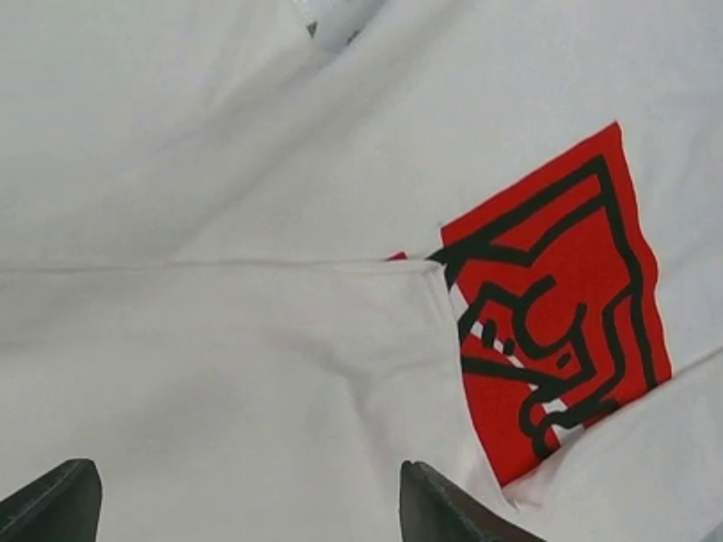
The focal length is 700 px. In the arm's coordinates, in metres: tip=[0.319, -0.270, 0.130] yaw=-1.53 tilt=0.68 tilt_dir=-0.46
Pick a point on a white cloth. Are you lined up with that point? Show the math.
White cloth: at (247, 406)
Where the gripper would land if lowered vertically: (142, 349)
Error right in the image ≈ 0.041 m
Error up in the image ≈ -0.027 m
Image right, in the arm's axes = (cos(yaw), sin(yaw)) = (cos(-1.53), sin(-1.53)) = (0.041, -0.999)
Image up, in the arm's axes = (-sin(yaw), cos(yaw)) = (0.999, 0.041)
Move = error right × image right + error up × image up = 0.041 × (0.041, -0.999) + (-0.027) × (0.999, 0.041) = (-0.025, -0.042) m
Target = tip + move = (0.319, -0.270) + (-0.025, -0.042) = (0.294, -0.312) m
Length of the move = √((-0.025)² + (-0.042)²) = 0.049 m
Lined up (within 0.02 m)? 0.049 ≥ 0.02, so no
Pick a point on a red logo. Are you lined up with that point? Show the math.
Red logo: at (551, 263)
Where the gripper would land if lowered vertically: (142, 349)
Error right in the image ≈ 0.189 m
Error up in the image ≈ 0.024 m
Image right, in the arm's axes = (cos(yaw), sin(yaw)) = (cos(-1.53), sin(-1.53)) = (0.041, -0.999)
Image up, in the arm's axes = (-sin(yaw), cos(yaw)) = (0.999, 0.041)
Move = error right × image right + error up × image up = 0.189 × (0.041, -0.999) + 0.024 × (0.999, 0.041) = (0.032, -0.188) m
Target = tip + move = (0.319, -0.270) + (0.032, -0.188) = (0.351, -0.458) m
Length of the move = √(0.032² + (-0.188)²) = 0.191 m
Lined up (within 0.02 m)? 0.191 ≥ 0.02, so no
